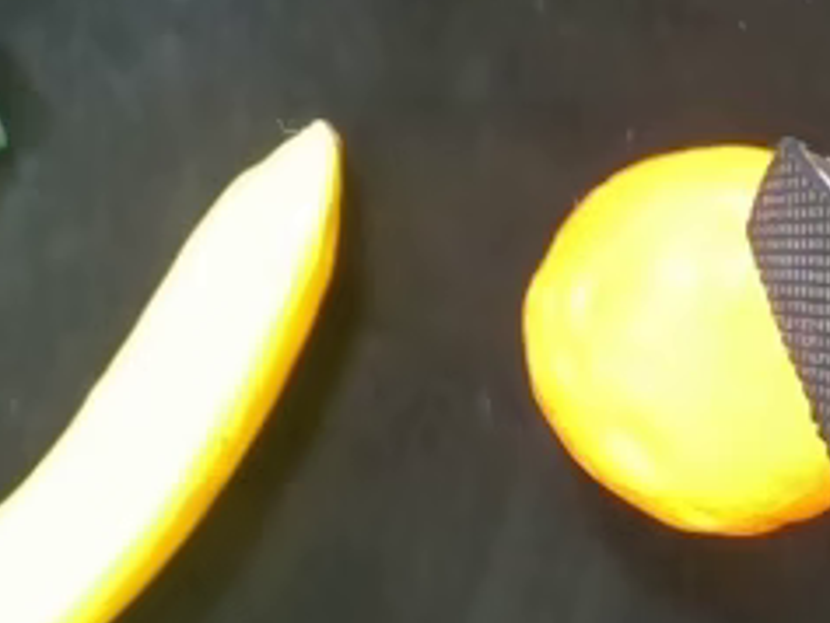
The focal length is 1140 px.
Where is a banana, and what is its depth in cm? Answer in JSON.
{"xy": [124, 460], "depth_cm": 23.7}
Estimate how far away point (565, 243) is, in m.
0.215
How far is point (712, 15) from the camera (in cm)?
25.6
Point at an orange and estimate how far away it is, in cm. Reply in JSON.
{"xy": [663, 344], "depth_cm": 19.5}
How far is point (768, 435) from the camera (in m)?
0.192
